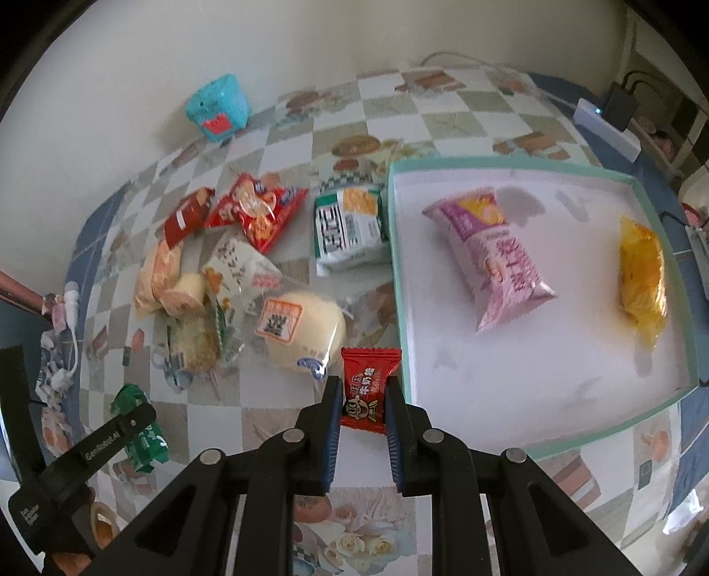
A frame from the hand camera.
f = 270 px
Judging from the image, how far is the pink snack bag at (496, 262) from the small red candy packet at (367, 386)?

4.3 inches

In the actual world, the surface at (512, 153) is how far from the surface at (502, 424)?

10.3 inches

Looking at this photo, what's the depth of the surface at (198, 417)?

8.1 inches

